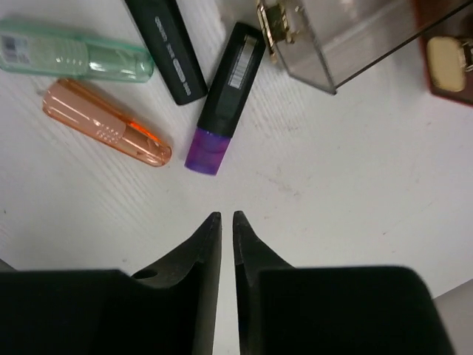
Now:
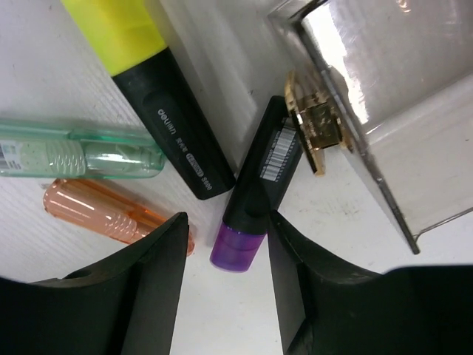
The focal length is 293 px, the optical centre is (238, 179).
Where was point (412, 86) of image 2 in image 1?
[329, 26]
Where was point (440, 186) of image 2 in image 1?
[352, 108]
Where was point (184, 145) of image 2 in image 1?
[172, 51]
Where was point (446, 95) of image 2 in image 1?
[350, 34]
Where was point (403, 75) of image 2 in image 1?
[323, 16]
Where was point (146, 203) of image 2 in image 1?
[132, 113]
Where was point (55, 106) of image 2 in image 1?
[62, 14]
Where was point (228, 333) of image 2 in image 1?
hidden
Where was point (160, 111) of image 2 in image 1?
[156, 18]
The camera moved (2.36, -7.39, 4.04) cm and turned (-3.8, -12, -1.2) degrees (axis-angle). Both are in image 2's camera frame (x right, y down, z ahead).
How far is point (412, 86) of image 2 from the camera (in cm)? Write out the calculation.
Match in image 1: (329, 26)
Lens distortion: small
Corrected for the turn = (329, 26) rotated by (3.8, 12, 1.2) degrees = (412, -14)
Shift in y = -14 - 86 = -100 px
Pixels from centre = -14 - 179 = -193 px
Depth = (focal length * move down - pixels from centre * move ahead) / shift = (293 * (-7.39) - (-193) * 4.04) / (-100) = (-2165.27 - (-779.72)) / (-100) = -1385.55 / (-100) = 13.9 cm
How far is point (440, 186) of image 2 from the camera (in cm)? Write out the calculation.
Match in image 1: (352, 108)
Lens distortion: small
Corrected for the turn = (352, 108) rotated by (3.8, 12, 1.2) degrees = (435, 81)
Shift in y = 81 - 186 = -105 px
Pixels from centre = 81 - 179 = -98 px
Depth = (focal length * move down - pixels from centre * move ahead) / shift = (293 * (-7.39) - (-98) * 4.04) / (-105) = (-2165.27 - (-395.92)) / (-105) = -1769.35 / (-105) = 16.9 cm
